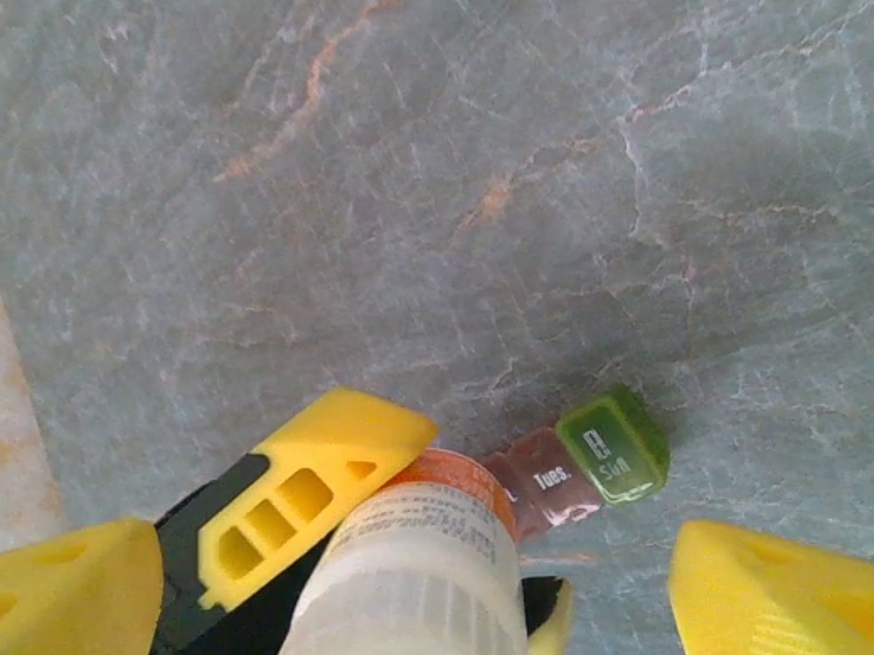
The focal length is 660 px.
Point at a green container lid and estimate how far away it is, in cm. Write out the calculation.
Position in the image: (612, 436)
Endpoints: (588, 403), (650, 493)
Apparent size = sqrt((650 - 588)^2 + (493 - 403)^2) = 109 px
Real size ≈ 4.0 cm
Distance = focal length * real size / apparent size = 660 * 4.0 / 109 = 24.2 cm
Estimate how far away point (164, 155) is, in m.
0.410
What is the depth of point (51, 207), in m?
0.514
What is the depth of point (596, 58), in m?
0.241
